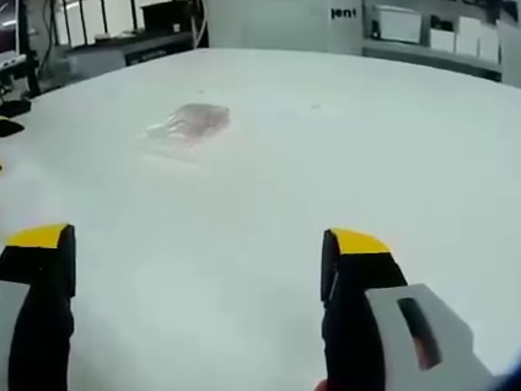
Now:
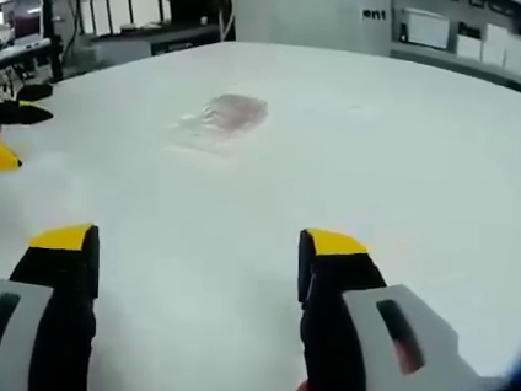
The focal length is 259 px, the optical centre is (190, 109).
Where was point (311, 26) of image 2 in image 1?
[283, 28]
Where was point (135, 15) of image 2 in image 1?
[109, 24]
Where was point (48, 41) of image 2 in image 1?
[24, 57]
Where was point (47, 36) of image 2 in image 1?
[23, 52]
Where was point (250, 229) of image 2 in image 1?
[209, 225]
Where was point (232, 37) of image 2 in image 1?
[205, 43]
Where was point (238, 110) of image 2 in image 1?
[201, 118]
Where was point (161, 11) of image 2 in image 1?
[135, 20]
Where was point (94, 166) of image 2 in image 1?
[71, 176]
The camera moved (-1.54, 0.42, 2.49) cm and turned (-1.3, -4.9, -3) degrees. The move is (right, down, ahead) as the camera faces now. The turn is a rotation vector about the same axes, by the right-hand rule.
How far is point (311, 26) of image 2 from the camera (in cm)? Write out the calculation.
Same point in image 1: (283, 28)
Lens distortion: too large to triangulate
Depth by eye ~ 198.8 cm
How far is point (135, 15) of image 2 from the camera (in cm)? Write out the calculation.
Same point in image 1: (109, 24)
Lens distortion: too large to triangulate
Depth by eye ~ 475.2 cm
